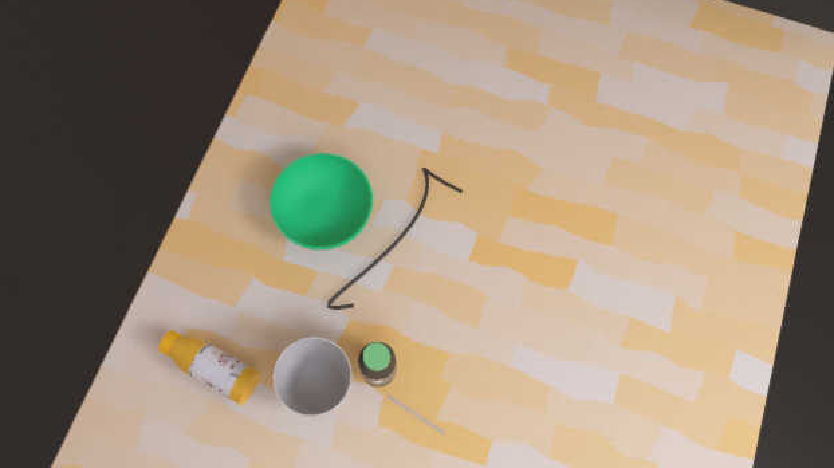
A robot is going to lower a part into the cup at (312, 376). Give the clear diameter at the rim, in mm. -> 85 mm
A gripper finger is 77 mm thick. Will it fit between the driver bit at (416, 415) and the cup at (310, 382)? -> no
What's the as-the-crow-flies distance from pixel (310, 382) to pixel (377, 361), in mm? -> 124 mm
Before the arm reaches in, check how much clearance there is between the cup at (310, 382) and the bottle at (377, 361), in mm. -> 10 mm
